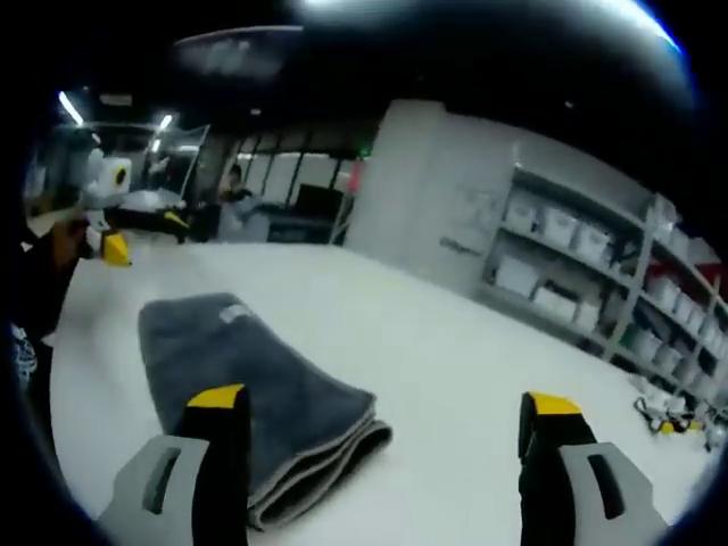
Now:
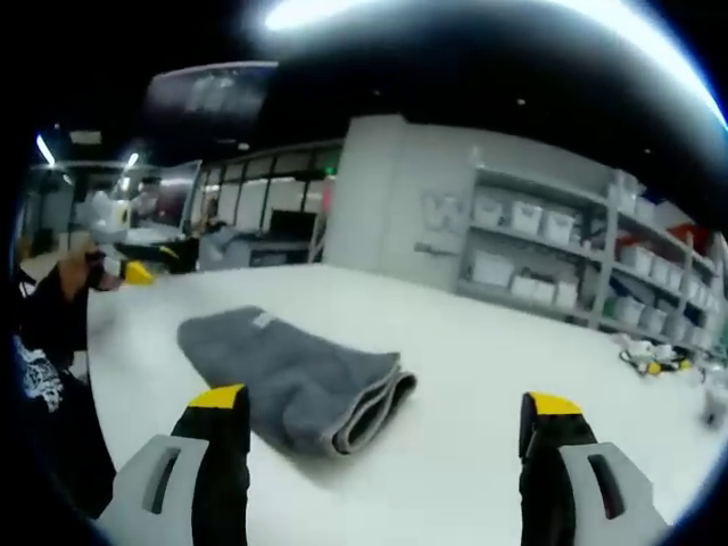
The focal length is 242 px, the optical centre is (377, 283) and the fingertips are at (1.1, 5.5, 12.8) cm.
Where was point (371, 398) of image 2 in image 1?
[316, 462]
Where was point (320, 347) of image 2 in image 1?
[285, 364]
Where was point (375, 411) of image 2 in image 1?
[320, 477]
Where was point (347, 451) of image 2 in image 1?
[261, 528]
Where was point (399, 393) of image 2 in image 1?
[364, 450]
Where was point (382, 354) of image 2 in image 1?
[357, 389]
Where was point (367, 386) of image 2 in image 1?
[321, 440]
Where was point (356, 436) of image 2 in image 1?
[283, 508]
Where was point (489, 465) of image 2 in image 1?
out of view
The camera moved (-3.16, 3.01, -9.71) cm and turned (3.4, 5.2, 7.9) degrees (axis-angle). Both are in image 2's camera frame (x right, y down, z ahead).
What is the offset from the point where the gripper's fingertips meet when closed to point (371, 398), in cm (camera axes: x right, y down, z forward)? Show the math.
Match in image 1: (316, 462)
Lens distortion: too large to triangulate
Depth by eye ≈ 21.9 cm
Right of the camera ≈ -0.6 cm
Down from the camera ≈ 11.3 cm
Offset = (right, down, depth) - fingertips = (-0.6, 11.3, 21.9) - (1.1, 5.5, 12.8) = (-1.7, 5.8, 9.1) cm
Would the fingertips close on that exact spot? no
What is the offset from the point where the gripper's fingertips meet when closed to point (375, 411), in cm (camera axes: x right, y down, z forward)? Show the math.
Match in image 1: (320, 477)
Lens distortion: too large to triangulate
Depth by eye ≈ 22.3 cm
Right of the camera ≈ -0.2 cm
Down from the camera ≈ 13.0 cm
Offset = (right, down, depth) - fingertips = (-0.2, 13.0, 22.3) - (1.1, 5.5, 12.8) = (-1.3, 7.5, 9.5) cm
Would the fingertips close on that exact spot? no
